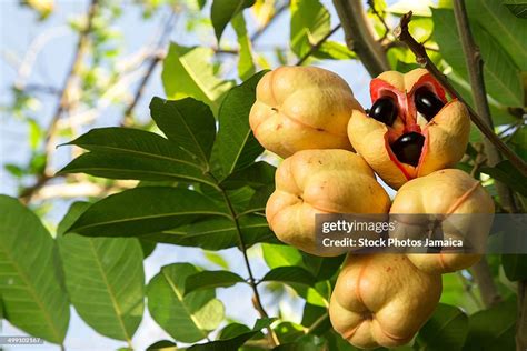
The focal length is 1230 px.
- the green leaf at (x=143, y=212) depth value: 37.1 inches
- farther object (the ackee fruit at (x=320, y=193) | the point at (x=16, y=281)): The point at (x=16, y=281)
- point-to-point distance the open ackee pod at (x=409, y=127)–the black ackee seed at (x=408, y=148): 1.0 inches
- the ackee fruit at (x=320, y=193)–the green leaf at (x=143, y=212) distance: 9.2 inches
- depth reading for the black ackee seed at (x=408, y=148): 30.7 inches
- estimated depth of the open ackee pod at (x=409, y=127): 31.5 inches
- the point at (x=107, y=137) observed depth: 34.6 inches
